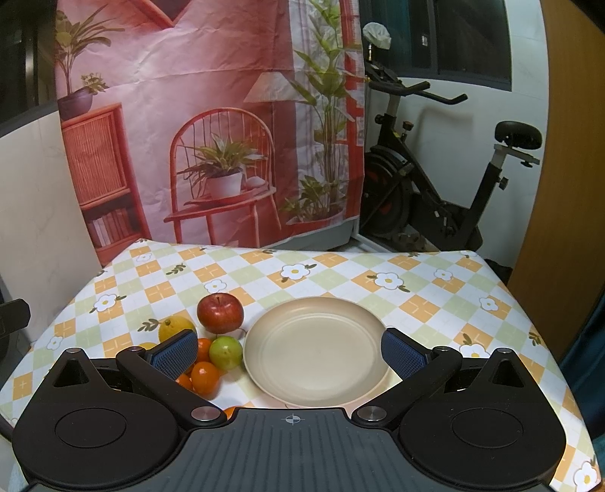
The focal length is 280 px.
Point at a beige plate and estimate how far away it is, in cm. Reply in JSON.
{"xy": [312, 351], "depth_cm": 37.4}
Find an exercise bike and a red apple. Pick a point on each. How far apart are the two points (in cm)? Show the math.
Exercise bike: at (400, 195), depth: about 130.0 cm
Red apple: at (219, 311), depth: about 38.3 cm
Difference in the image plane: about 76.5 cm
Depth difference = 130.0 - 38.3 = 91.7 cm
Straight-line distance = sqrt(difference in the image plane^2 + depth difference^2) = sqrt(76.5^2 + 91.7^2) = 119.4 cm
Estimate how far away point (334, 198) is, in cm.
131.5
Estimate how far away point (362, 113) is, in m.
1.174
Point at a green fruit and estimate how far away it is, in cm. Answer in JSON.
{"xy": [225, 352], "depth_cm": 33.2}
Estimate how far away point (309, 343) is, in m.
0.385
